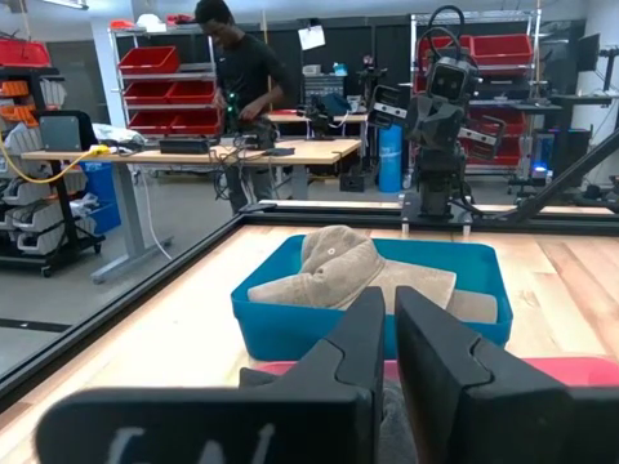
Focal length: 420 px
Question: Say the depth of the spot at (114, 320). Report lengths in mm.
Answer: Maybe 509 mm.

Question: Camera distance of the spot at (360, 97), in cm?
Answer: It's 464.9 cm away.

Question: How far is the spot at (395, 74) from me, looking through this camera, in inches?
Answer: Its depth is about 182.3 in.

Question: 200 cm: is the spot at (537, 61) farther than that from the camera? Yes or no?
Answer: yes

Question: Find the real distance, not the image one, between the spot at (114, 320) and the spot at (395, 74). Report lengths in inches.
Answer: It comes to 184.5 in.

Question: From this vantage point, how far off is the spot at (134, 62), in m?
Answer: 4.714 m from the camera.

